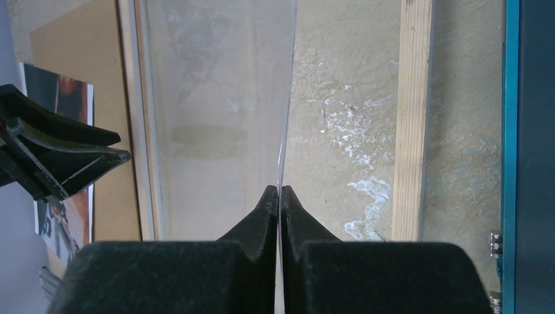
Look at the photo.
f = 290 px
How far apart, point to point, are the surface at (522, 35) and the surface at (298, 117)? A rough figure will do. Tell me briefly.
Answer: Straight line: 16 centimeters.
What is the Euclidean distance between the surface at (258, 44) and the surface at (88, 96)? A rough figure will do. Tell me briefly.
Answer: 34 centimeters
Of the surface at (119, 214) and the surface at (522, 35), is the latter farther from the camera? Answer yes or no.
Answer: no
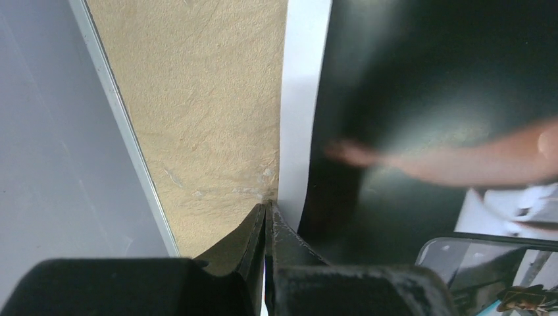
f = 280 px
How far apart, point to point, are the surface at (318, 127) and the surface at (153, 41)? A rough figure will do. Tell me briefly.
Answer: Straight line: 8 centimeters.
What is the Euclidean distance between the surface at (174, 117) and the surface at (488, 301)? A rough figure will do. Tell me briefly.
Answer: 18 centimeters
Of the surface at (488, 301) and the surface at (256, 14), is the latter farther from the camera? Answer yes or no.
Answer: no
